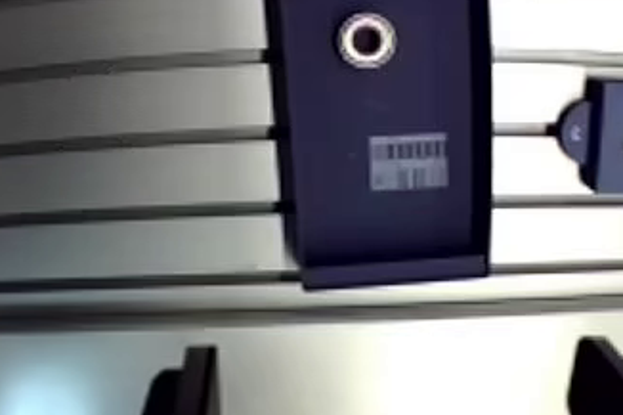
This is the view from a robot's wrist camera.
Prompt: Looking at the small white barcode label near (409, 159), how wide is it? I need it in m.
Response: Best guess: 0.036 m.

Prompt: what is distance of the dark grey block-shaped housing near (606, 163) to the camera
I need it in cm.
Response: The dark grey block-shaped housing near (606, 163) sits about 44.3 cm away.

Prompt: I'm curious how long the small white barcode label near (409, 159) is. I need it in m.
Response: My estimate is 0.052 m.

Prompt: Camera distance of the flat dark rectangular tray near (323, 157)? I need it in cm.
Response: It's 46.4 cm away.

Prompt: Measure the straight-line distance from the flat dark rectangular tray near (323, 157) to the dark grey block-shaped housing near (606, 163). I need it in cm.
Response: approx 18.8 cm

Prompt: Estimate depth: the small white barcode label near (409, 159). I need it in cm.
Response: That's 46.3 cm.

